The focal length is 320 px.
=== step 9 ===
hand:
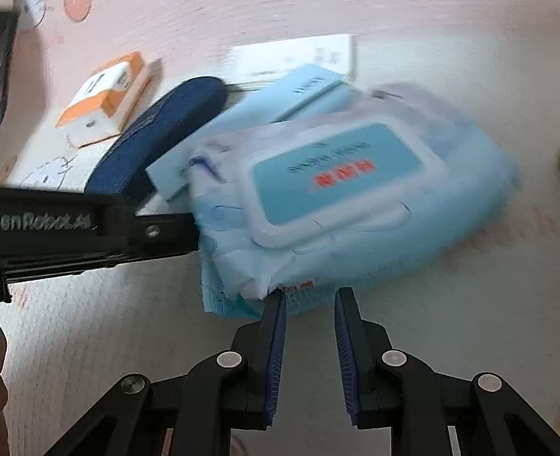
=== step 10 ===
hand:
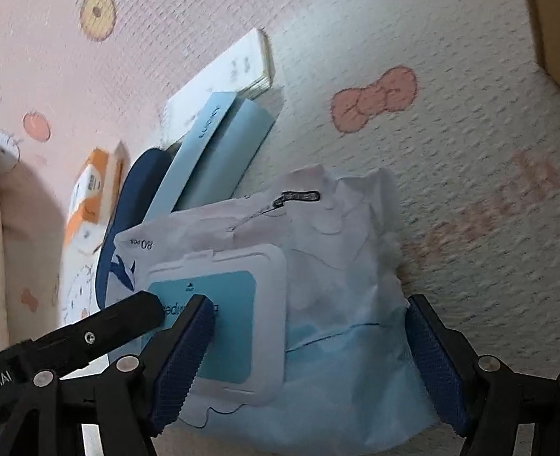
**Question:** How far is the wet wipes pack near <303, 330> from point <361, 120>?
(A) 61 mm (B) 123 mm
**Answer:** B

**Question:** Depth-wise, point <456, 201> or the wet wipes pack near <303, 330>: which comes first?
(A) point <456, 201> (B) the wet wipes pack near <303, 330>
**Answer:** B

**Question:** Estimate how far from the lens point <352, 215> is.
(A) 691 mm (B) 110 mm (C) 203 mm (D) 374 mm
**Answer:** B

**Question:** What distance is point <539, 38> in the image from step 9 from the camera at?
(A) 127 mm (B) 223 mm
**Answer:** B

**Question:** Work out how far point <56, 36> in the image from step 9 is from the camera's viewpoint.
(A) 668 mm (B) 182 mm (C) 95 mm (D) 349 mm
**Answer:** D

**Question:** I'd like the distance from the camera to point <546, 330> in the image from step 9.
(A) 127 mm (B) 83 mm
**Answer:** A

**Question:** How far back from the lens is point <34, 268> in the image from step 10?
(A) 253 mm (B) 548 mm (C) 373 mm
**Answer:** B

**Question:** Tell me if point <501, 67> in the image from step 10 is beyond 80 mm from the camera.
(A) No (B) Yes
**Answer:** B

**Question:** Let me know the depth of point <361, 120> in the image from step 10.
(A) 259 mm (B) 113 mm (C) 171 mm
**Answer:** C

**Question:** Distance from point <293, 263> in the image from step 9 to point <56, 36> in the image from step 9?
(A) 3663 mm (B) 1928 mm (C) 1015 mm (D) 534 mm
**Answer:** D

